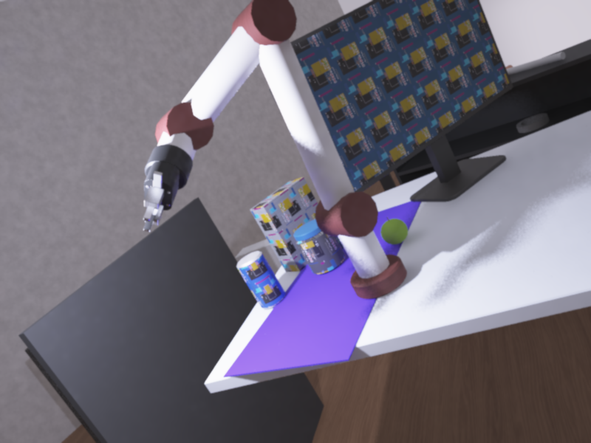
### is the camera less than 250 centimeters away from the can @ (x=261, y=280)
Yes

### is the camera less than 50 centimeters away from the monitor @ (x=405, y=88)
No

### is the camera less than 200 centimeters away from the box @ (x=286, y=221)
Yes

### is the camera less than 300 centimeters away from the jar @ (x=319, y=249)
Yes

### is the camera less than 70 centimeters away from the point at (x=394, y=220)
No

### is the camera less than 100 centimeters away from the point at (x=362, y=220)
Yes

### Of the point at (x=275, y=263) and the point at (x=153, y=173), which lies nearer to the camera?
The point at (x=153, y=173)

